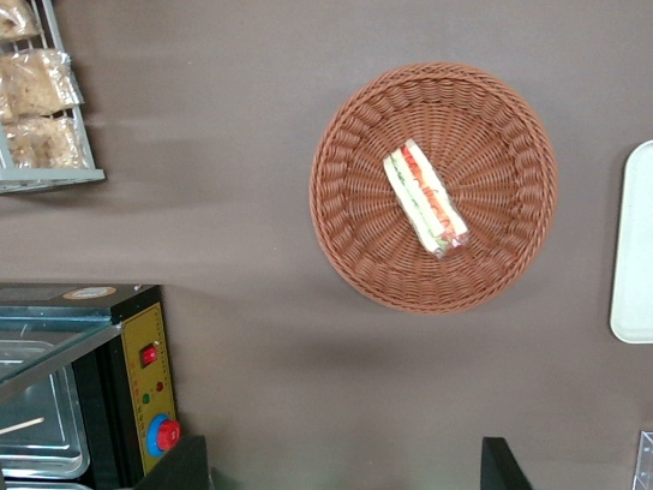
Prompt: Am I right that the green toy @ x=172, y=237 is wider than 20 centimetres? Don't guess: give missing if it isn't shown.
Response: missing

Prompt: Locate any basket and estimate the distance from the camera (cm). Don't guess: give missing if it isn't shown.
Response: x=357, y=240, 61.3 centimetres

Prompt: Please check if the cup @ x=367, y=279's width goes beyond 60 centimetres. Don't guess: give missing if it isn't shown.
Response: missing

Prompt: Tell me if the sandwich @ x=426, y=198 would slide into a 12 centimetres opening without touching the sides. Don't guess: give missing if it isn't shown.
Response: yep

